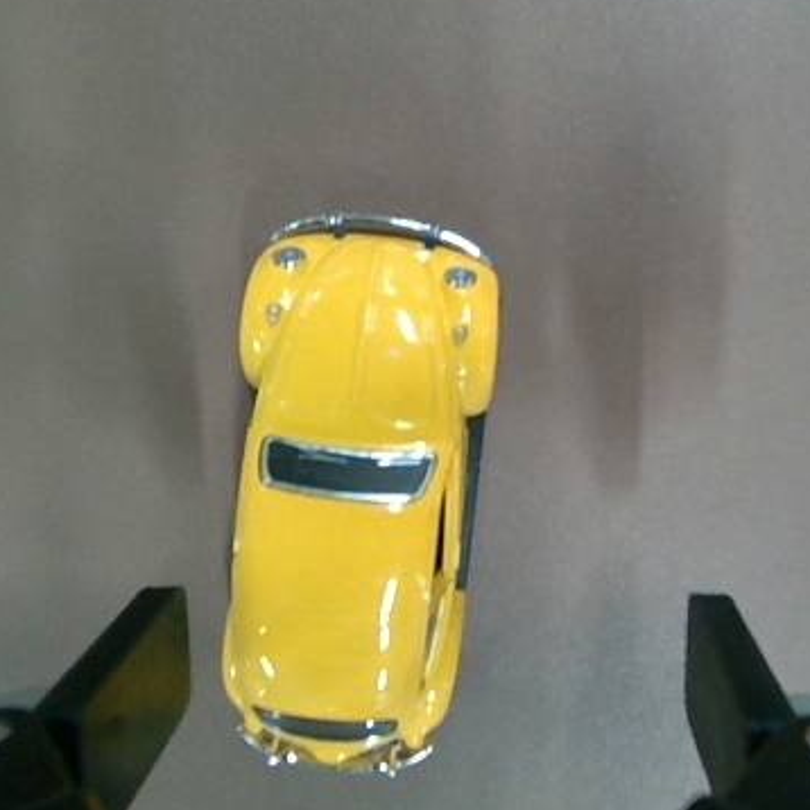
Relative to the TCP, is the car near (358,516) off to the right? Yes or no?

no

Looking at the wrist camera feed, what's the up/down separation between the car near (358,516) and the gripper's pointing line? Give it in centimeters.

up by 2.5 centimeters

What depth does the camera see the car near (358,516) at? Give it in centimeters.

14.5 centimeters

